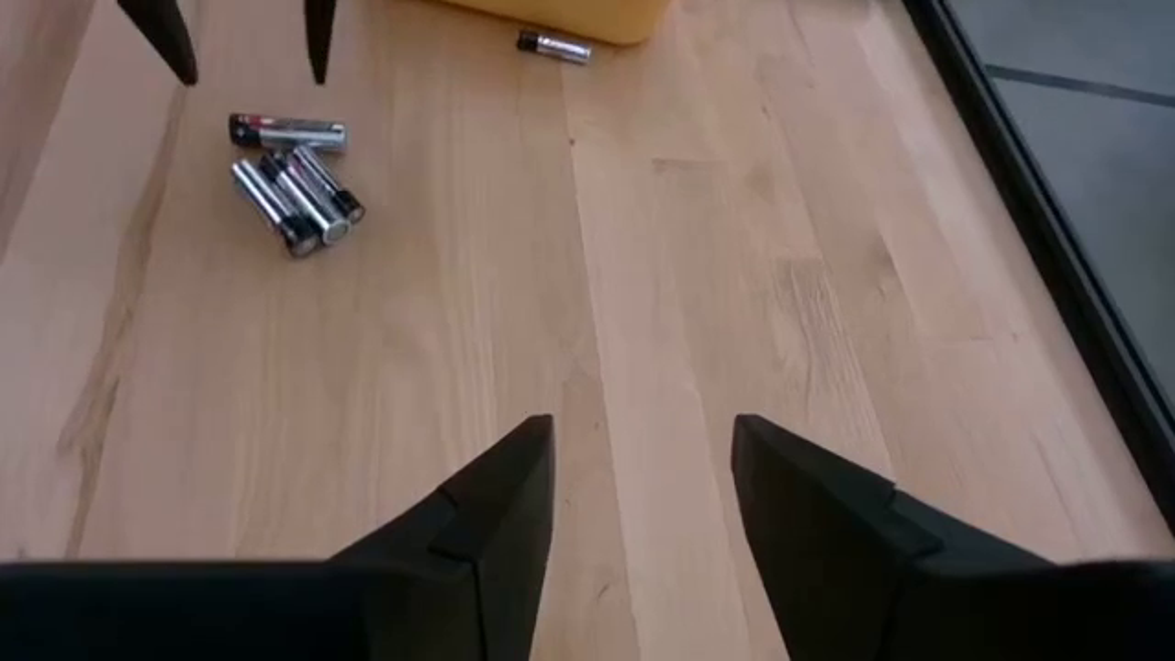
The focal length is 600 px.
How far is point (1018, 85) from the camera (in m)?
2.23
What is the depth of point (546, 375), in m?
0.26
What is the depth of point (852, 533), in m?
0.07
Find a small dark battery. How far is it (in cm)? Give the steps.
Pixel: (259, 131)
Endpoints: (230, 130), (345, 136)
Span in the image = √((345 − 230)² + (136 − 130)²) = 115 px
Actual span ≈ 5.0 cm
Distance = focal length × actual span / span in the image = 600 × 5.0 / 115 = 26.1 cm
